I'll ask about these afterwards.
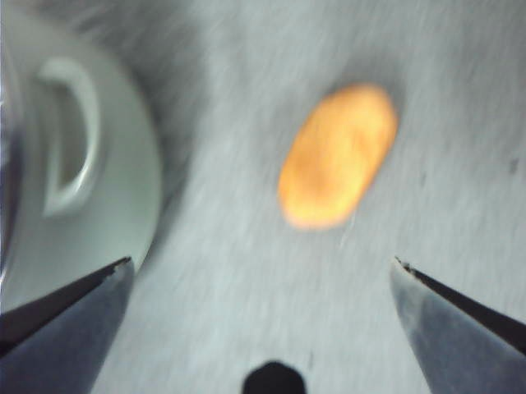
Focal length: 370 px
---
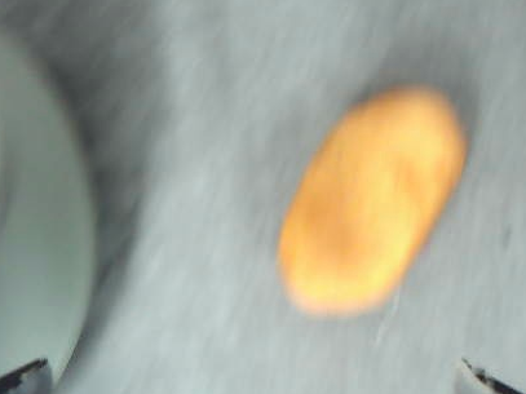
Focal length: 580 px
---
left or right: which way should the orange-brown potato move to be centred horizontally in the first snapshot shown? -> left
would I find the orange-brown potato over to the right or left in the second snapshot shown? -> right
